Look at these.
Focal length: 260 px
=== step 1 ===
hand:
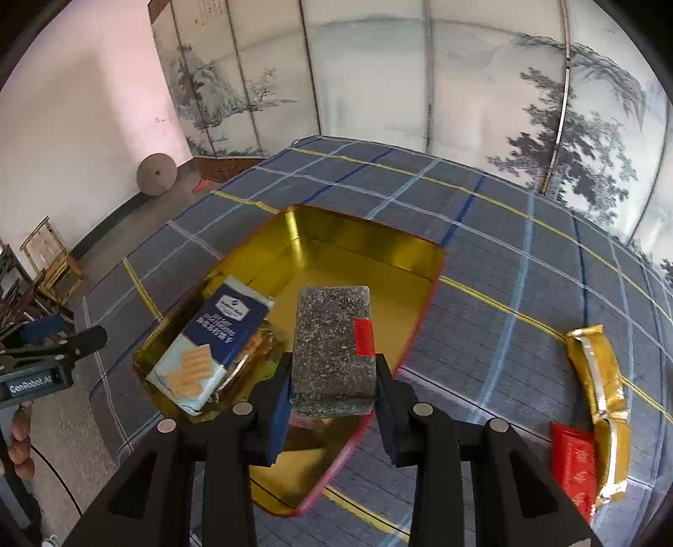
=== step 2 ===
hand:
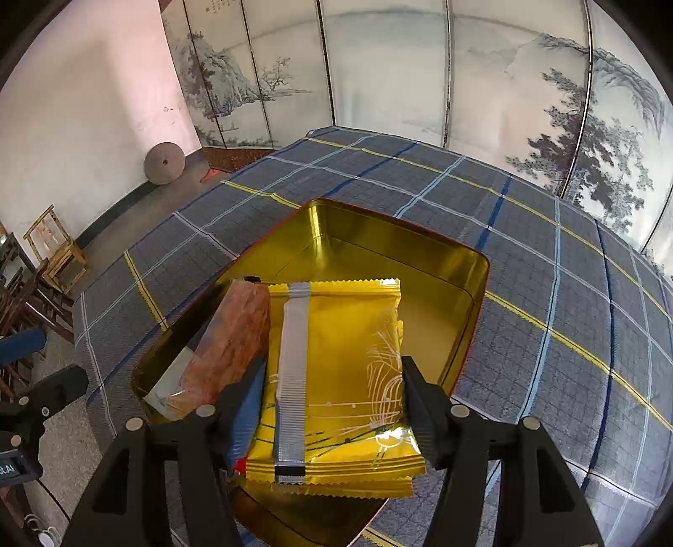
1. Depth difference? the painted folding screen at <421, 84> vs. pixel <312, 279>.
432mm
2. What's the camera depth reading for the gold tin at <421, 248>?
212mm
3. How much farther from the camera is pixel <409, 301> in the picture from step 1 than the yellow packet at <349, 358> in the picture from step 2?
128mm
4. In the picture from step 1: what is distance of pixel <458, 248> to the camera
276mm
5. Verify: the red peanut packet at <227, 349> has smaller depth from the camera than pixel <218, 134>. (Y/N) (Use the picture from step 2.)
Y
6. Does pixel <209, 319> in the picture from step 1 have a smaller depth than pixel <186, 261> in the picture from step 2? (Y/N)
Y
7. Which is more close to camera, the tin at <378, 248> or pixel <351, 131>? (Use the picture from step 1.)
the tin at <378, 248>
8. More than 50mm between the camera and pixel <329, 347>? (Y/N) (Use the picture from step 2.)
Y
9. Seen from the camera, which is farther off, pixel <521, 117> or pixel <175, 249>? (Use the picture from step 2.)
pixel <521, 117>
